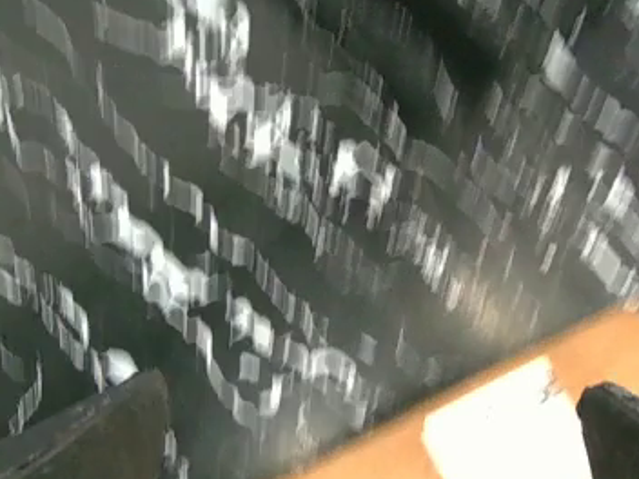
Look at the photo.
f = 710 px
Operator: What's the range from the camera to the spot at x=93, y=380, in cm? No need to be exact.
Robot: 37 cm.
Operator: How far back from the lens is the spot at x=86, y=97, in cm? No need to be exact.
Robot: 43 cm.
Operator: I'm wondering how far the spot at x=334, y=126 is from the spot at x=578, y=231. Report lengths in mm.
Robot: 181 mm.
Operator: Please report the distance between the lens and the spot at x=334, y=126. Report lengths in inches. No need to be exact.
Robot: 18 in.
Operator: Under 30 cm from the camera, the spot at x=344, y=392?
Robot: No.
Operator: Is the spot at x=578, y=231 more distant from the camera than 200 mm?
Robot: Yes.
